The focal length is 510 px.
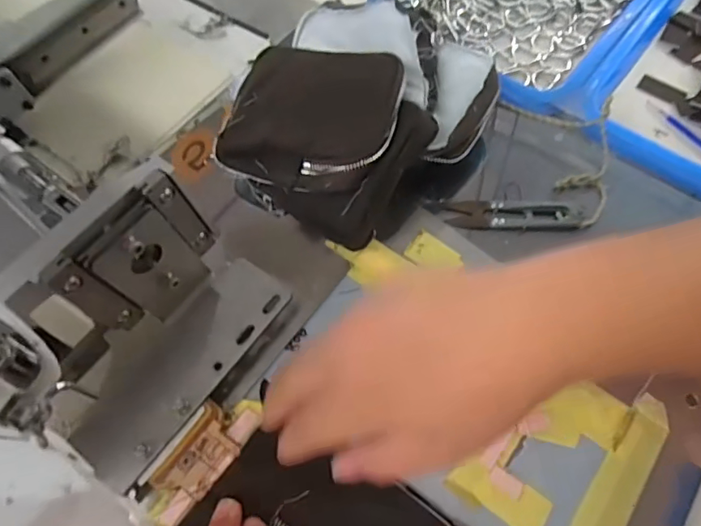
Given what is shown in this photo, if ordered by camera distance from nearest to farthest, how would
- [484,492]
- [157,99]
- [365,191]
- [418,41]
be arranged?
[484,492] → [365,191] → [418,41] → [157,99]

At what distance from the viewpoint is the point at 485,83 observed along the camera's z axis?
36.7cm

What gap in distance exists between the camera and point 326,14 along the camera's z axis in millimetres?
421

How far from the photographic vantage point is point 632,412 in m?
0.301

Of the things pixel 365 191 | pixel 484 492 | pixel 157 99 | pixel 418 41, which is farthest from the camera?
pixel 157 99

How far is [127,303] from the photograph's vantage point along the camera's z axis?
0.319m

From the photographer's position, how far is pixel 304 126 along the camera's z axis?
365 mm

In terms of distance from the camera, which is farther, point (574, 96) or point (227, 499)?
point (574, 96)

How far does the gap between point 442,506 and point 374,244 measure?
6.99 inches

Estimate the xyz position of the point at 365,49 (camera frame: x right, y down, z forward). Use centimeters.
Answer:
(1.4, -17.4, 40.2)

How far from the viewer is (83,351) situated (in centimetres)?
33.0

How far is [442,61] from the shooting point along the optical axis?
39.2 centimetres

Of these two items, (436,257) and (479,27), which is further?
(479,27)

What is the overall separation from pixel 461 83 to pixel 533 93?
8.6 centimetres

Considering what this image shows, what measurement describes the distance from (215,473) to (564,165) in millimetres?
330

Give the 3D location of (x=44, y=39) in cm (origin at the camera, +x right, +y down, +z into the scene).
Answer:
(-24.3, -18.0, 42.5)

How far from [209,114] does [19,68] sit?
14.1 cm

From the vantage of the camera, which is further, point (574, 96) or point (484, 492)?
point (574, 96)

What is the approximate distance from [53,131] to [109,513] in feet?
1.170

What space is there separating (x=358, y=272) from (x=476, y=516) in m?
0.170

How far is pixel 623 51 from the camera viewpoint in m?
0.422

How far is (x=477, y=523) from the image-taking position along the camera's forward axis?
0.292 meters
